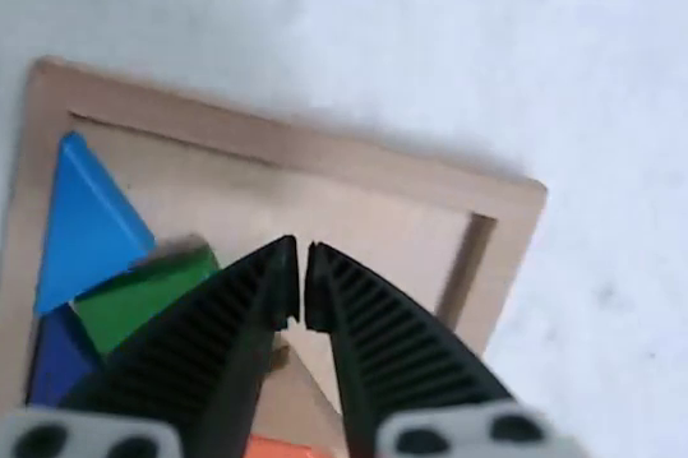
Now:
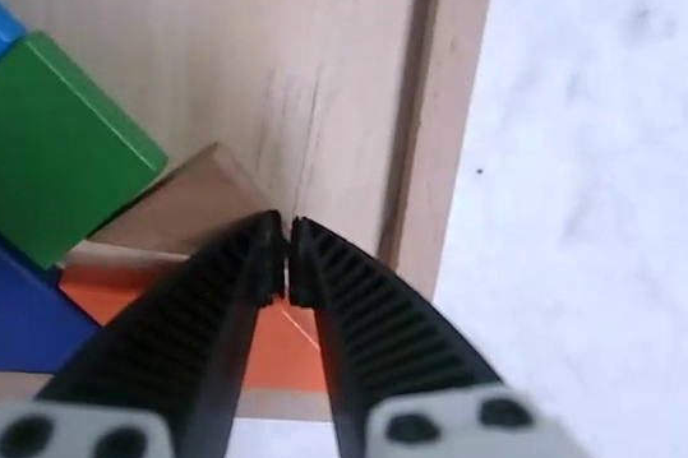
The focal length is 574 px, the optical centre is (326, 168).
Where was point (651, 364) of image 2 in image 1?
out of view
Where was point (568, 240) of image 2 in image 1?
hidden
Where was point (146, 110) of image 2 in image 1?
hidden
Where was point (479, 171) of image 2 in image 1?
hidden
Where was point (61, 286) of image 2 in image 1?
hidden
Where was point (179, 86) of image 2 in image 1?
hidden
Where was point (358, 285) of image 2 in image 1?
on the gripper
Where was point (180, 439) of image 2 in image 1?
on the gripper
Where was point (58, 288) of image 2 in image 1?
hidden
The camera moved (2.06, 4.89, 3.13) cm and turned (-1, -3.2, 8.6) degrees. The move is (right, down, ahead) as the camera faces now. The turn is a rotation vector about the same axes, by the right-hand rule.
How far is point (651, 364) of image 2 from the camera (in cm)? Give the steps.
Match in image 1: out of view, so can't triangulate
Estimated depth ≈ 14.1 cm
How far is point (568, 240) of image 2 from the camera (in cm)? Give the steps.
Match in image 1: hidden, so can't triangulate
Estimated depth ≈ 13.1 cm
